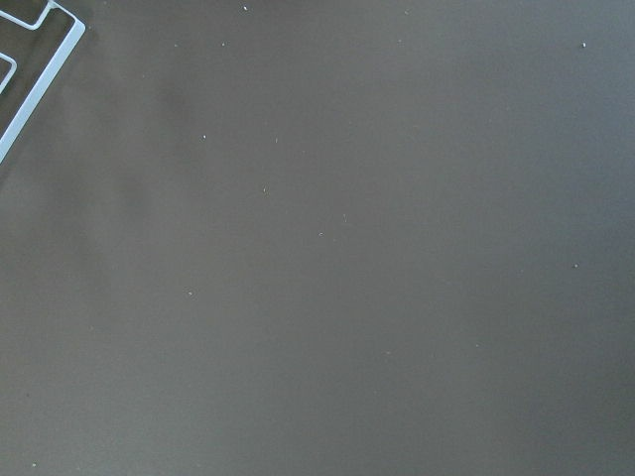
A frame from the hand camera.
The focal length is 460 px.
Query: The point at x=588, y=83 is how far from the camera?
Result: About 39.3 centimeters
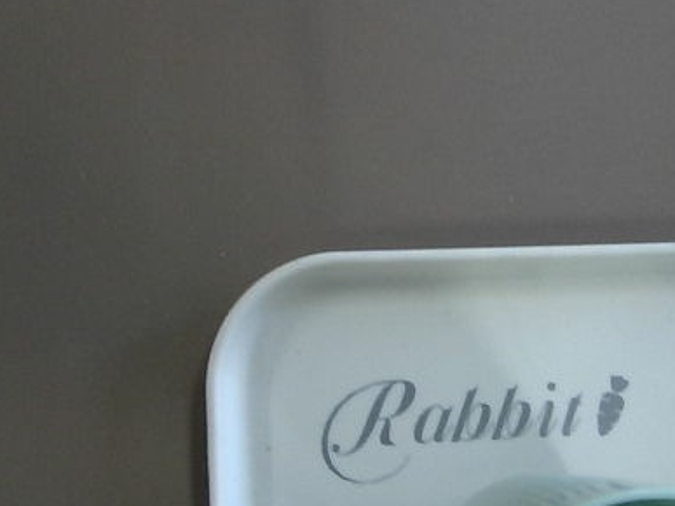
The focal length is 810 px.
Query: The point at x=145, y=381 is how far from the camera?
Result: About 22.6 centimeters
